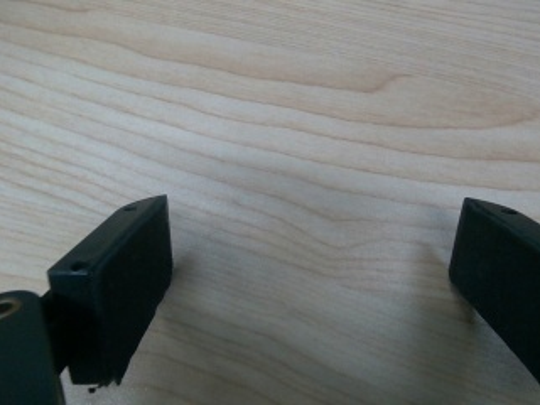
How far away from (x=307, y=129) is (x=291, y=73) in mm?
27

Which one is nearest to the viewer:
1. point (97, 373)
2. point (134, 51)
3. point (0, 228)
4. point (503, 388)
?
point (97, 373)

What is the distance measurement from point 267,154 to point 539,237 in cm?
7.8

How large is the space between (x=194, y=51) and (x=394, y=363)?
0.129 metres

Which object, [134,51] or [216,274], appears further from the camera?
[134,51]

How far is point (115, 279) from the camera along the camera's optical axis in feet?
0.214

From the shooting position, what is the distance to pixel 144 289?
7.6cm

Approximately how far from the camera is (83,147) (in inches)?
4.90

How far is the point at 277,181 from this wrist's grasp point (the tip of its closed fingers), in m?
0.016

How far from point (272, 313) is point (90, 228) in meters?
0.060

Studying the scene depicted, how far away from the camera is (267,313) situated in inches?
3.88

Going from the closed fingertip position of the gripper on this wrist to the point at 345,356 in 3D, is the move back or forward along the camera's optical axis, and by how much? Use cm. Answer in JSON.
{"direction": "back", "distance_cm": 1.9}

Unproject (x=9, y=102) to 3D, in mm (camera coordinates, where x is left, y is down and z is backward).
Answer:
(96, -37, -135)

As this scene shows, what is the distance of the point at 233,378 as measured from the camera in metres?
0.091

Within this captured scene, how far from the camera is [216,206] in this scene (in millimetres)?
113

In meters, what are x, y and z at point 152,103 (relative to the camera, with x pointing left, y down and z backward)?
(0.042, -0.036, -0.133)

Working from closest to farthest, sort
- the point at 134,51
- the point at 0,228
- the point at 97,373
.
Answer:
the point at 97,373 → the point at 0,228 → the point at 134,51

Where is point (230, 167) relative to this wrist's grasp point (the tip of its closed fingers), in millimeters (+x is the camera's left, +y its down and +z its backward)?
(23, -18, -7)

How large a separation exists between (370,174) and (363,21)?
7.6 cm

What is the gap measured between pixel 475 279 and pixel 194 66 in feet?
0.389

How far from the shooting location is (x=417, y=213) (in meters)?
0.111

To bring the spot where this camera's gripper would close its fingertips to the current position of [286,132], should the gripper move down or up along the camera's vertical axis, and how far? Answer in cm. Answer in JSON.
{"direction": "up", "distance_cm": 3.0}

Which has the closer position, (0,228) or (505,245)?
(505,245)

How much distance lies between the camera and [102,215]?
0.370ft

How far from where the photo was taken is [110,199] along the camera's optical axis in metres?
0.115

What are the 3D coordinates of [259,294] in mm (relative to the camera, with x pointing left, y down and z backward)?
(3, 25, -101)
